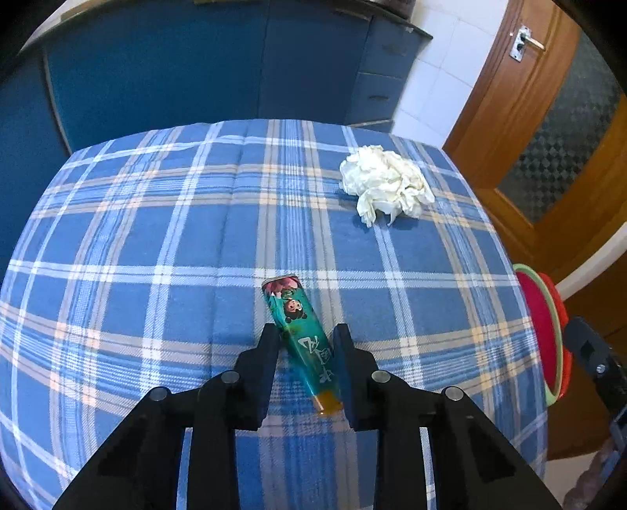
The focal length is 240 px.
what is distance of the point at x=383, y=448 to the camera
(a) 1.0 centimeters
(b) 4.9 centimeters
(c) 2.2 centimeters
b
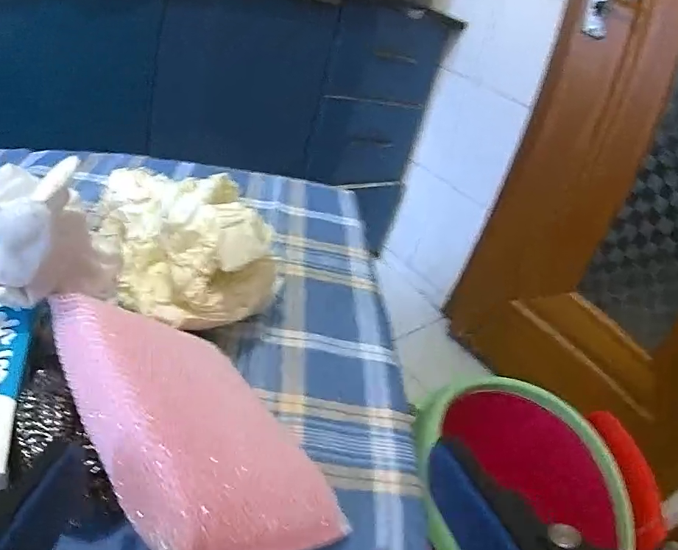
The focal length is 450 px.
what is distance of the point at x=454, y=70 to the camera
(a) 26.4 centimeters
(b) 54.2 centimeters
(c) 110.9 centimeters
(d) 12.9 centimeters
c
